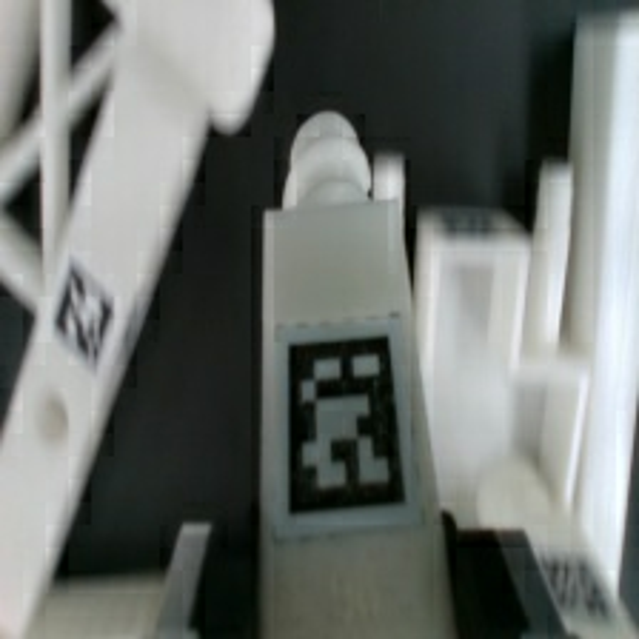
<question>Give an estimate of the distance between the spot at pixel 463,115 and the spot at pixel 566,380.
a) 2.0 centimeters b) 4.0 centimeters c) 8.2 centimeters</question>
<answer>c) 8.2 centimeters</answer>
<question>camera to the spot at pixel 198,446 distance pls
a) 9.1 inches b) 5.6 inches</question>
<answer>a) 9.1 inches</answer>
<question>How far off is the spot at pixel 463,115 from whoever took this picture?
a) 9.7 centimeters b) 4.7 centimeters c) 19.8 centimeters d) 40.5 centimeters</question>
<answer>c) 19.8 centimeters</answer>
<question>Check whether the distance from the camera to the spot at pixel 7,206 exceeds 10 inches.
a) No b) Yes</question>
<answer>a) No</answer>
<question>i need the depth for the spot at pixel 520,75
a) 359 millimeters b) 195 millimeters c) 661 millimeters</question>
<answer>b) 195 millimeters</answer>
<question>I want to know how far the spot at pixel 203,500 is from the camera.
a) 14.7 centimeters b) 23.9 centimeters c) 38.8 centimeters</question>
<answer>b) 23.9 centimeters</answer>
